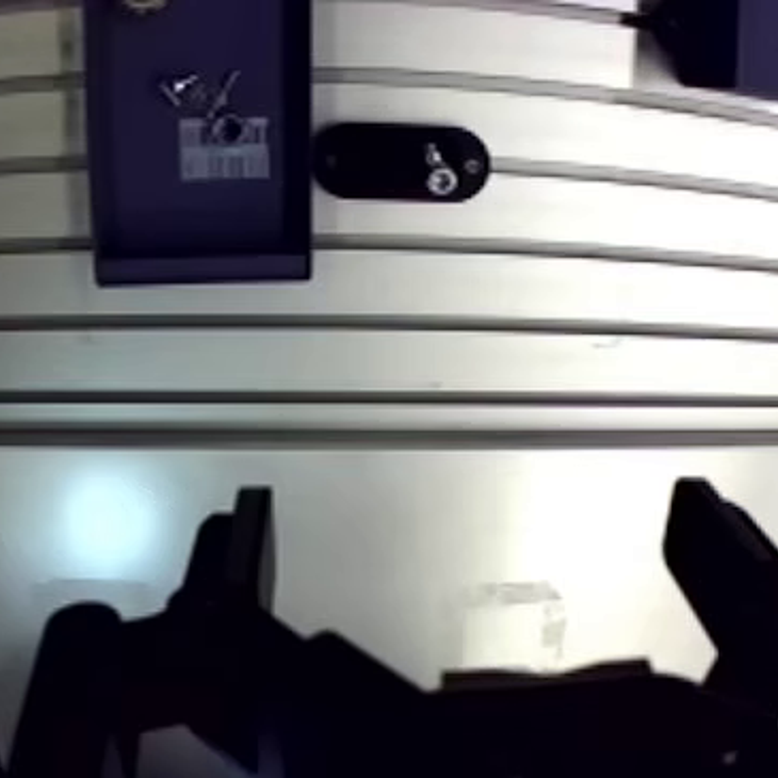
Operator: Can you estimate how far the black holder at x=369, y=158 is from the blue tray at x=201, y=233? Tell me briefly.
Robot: Roughly 108mm.
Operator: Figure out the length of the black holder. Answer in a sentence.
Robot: It measures roughly 102mm.
